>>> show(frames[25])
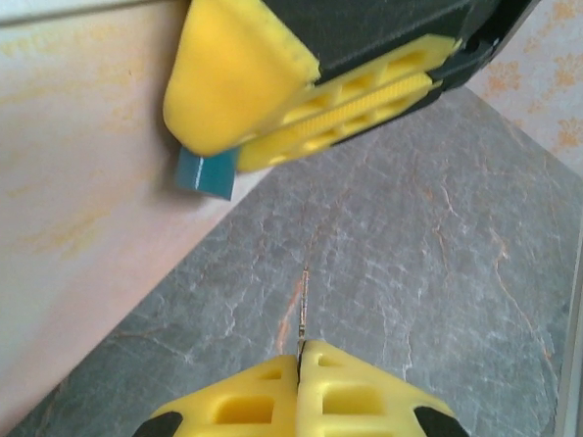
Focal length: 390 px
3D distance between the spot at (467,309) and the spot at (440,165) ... 18.2 cm
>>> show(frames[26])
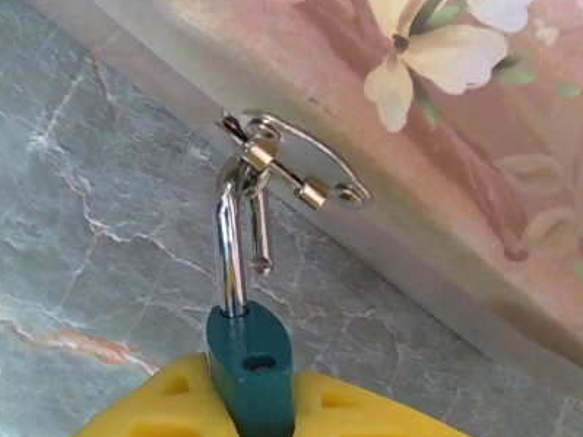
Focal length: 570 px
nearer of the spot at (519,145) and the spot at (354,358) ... The spot at (519,145)
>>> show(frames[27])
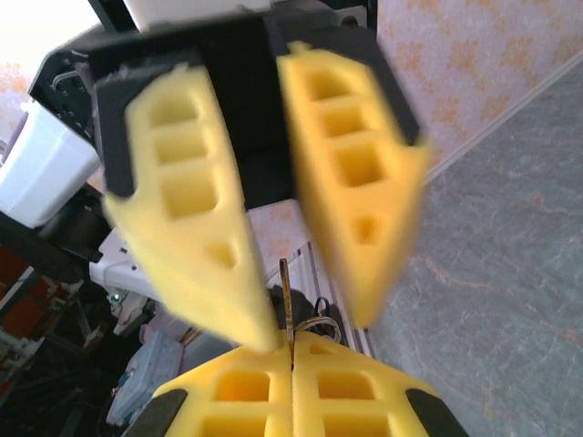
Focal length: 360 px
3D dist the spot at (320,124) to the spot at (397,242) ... 3.1 cm
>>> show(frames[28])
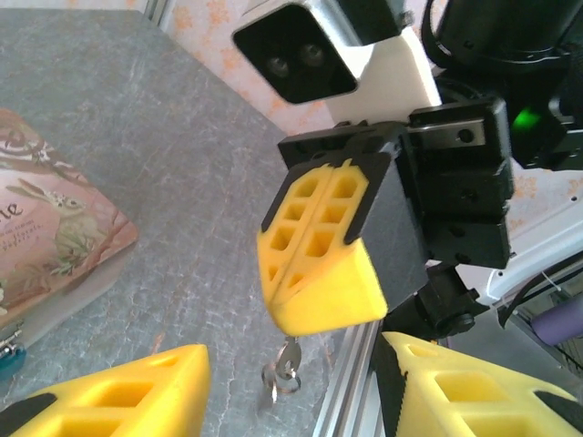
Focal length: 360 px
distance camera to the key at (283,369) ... 40.5 cm
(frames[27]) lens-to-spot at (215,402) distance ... 6.1 cm
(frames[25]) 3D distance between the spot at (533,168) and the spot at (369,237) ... 36.0 cm
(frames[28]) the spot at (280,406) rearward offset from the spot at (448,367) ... 31.0 cm
